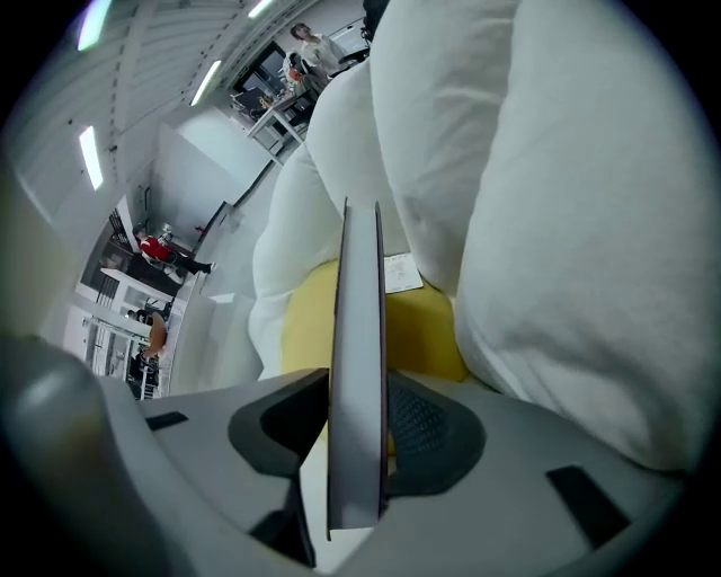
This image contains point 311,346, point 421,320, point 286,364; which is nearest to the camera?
point 421,320

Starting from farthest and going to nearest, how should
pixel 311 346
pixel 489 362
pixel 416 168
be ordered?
1. pixel 311 346
2. pixel 416 168
3. pixel 489 362

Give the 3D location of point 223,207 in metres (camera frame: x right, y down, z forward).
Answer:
(-3.664, -2.133, 3.655)

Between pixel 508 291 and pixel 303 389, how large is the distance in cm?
11.5

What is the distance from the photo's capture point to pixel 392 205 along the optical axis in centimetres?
22.8

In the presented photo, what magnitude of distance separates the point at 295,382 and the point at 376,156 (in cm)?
25.3

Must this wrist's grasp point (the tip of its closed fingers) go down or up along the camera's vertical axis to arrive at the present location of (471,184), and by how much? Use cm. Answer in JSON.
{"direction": "up", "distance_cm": 12.2}

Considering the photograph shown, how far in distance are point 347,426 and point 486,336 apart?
106 mm

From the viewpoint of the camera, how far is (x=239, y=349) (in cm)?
42.2

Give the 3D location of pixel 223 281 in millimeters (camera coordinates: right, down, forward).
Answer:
(-1558, -64, 1662)

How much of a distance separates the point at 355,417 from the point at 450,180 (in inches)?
6.56

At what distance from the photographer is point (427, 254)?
0.650 feet

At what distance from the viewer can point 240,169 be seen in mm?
3064

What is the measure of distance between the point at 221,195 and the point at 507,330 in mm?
5491

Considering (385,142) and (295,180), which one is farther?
(295,180)

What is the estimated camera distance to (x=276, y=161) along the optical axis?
187.2 cm

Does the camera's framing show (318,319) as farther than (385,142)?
Yes

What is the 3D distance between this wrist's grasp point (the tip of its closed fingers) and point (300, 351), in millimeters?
228

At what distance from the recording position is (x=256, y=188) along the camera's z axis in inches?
120.29

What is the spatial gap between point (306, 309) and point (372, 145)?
0.299m

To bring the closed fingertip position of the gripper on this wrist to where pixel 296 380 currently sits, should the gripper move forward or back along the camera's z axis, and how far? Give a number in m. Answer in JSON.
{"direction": "back", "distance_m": 0.032}

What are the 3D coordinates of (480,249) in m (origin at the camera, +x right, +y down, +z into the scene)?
(0.078, -0.024, 0.095)

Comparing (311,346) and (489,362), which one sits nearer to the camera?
(489,362)

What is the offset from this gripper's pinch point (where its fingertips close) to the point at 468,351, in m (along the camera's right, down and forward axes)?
(0.114, 0.010, 0.039)

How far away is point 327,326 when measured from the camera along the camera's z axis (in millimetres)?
283

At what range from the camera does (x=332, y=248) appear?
0.357 m

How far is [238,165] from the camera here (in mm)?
3001
